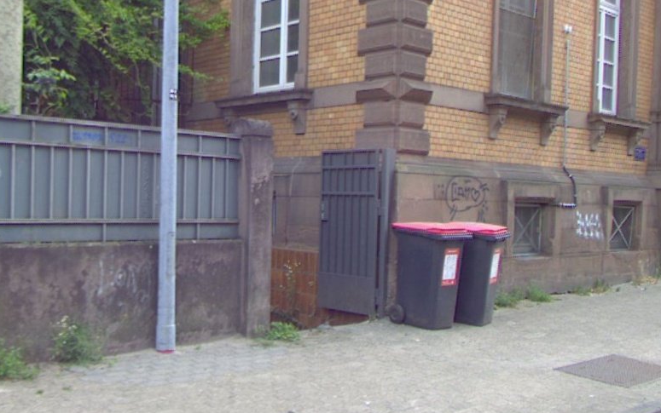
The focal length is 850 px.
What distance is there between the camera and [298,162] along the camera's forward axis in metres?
11.0

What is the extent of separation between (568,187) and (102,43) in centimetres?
680

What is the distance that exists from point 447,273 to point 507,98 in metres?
3.10

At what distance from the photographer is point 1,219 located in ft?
19.4

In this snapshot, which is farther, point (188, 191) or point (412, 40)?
point (412, 40)

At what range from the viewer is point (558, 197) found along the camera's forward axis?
12391 millimetres

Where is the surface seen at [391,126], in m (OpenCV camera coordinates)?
(0.66, -0.87, 9.94)

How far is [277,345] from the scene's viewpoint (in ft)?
24.6

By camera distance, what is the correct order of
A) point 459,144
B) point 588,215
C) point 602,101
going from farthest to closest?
point 602,101
point 588,215
point 459,144

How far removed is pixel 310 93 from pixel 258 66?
5.29 ft

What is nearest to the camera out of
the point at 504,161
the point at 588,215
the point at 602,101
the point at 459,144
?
the point at 459,144

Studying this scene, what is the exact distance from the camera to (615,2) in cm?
1467

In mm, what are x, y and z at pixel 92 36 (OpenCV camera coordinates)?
(-2797, -1953, 9708)

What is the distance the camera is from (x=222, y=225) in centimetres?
762

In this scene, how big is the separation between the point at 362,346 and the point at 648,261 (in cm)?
837

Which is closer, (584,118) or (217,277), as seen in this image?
(217,277)

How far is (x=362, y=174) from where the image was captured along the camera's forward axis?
9.69 metres

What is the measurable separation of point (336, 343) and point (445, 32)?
4.47 metres

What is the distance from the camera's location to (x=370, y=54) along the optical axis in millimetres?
10145

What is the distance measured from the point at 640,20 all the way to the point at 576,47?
2.33 meters

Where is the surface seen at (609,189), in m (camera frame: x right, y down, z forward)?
(4.10, -0.25, 13.77)

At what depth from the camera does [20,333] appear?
5.96 m

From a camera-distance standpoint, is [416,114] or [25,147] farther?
[416,114]
